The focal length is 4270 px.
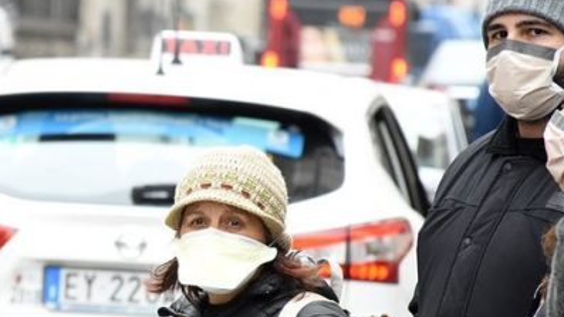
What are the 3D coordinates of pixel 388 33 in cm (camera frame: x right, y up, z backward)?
(187, 219, -7488)

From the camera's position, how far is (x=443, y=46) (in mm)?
50462

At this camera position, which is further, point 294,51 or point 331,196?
point 294,51

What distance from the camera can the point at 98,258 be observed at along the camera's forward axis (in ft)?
41.8

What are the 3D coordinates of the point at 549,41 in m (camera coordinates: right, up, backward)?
(0.53, 0.23, -8.53)

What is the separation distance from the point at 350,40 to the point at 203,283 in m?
67.3

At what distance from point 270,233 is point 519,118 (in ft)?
2.34

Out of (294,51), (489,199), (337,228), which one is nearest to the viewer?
(489,199)

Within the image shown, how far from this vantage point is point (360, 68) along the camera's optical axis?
75.3 meters

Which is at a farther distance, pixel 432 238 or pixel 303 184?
pixel 303 184

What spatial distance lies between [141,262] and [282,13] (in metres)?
61.8

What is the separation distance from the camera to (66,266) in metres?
12.7

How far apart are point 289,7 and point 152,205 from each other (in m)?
62.0

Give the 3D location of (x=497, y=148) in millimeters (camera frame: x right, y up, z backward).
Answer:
(433, 20, -8562)

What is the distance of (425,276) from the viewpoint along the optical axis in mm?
8581

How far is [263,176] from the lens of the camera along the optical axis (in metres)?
7.95

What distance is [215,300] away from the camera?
7821 mm

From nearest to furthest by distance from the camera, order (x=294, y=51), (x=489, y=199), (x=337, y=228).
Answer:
(x=489, y=199), (x=337, y=228), (x=294, y=51)

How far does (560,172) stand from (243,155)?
91 cm

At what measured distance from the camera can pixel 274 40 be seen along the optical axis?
2894 inches

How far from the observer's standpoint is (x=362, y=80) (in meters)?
14.9

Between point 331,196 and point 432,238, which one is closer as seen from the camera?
point 432,238

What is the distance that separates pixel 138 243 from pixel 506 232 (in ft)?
15.0
